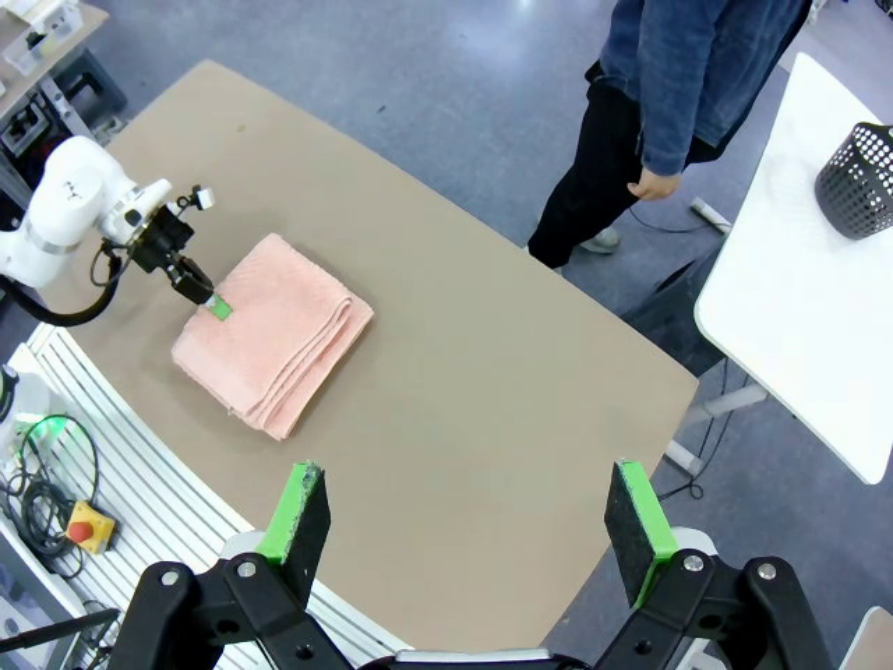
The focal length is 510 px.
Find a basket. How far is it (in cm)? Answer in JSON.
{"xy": [854, 187], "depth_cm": 80.4}
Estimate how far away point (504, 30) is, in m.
2.183
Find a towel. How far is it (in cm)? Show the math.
Position in the image: (265, 359)
Opposite edges: (220, 401), (320, 270)
Apparent size = √((320 - 220)² + (401 - 270)²) = 165 px
Physical size ≈ 23.6 cm
Depth = focal length × physical size / apparent size = 510 × 23.6 / 165 = 72.9 cm
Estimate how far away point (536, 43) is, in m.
2.172
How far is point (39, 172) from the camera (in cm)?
163.3
